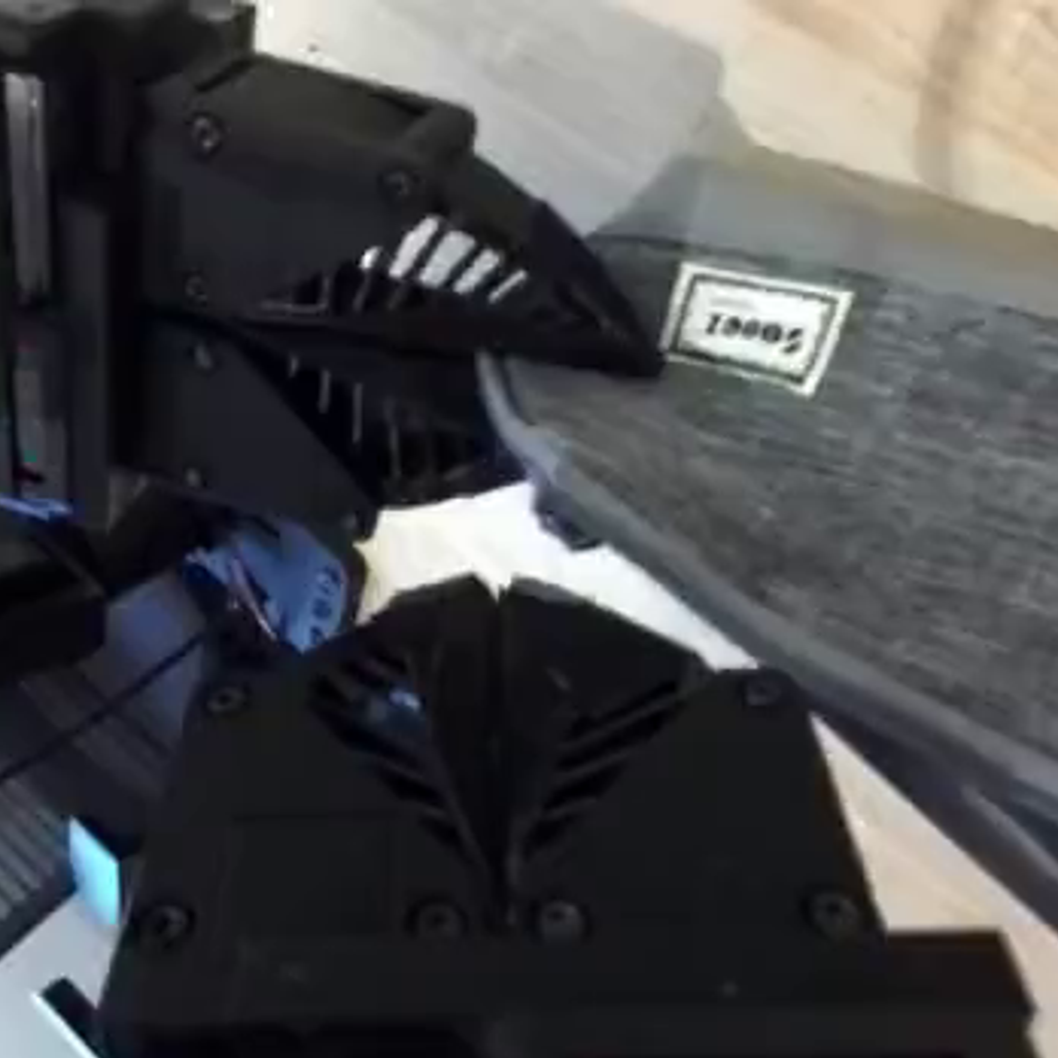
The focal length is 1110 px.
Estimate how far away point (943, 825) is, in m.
0.184
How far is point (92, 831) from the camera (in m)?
1.549
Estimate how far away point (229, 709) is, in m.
0.145
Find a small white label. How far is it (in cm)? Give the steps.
Pixel: (755, 323)
Endpoints: (740, 373), (768, 277)
Size in the image = sqrt((768 - 740)**2 + (373 - 277)**2) = 100 px
Actual size ~ 2.0 cm
Depth = focal length * actual size / size in the image = 1110 * 2.0 / 100 = 22.2 cm
